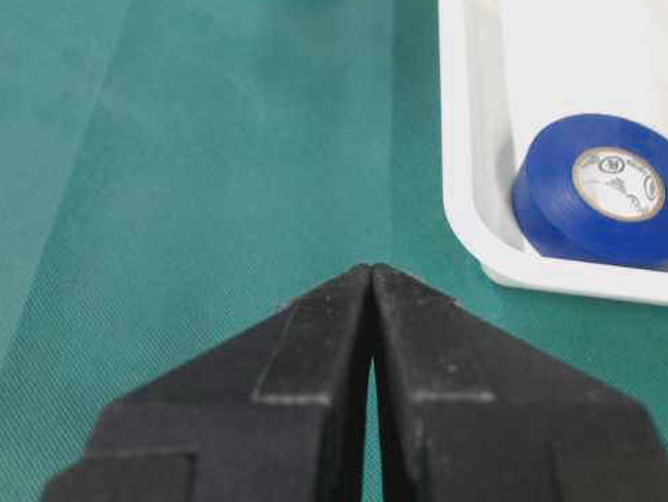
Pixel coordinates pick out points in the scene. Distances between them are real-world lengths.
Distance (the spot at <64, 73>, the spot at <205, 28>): 66 millimetres
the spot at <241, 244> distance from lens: 330 millimetres
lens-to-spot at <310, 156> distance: 362 millimetres
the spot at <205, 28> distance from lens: 398 millimetres
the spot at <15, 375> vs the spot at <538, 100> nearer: The spot at <15, 375>
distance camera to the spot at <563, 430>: 74 millimetres
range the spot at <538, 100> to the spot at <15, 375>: 251 millimetres
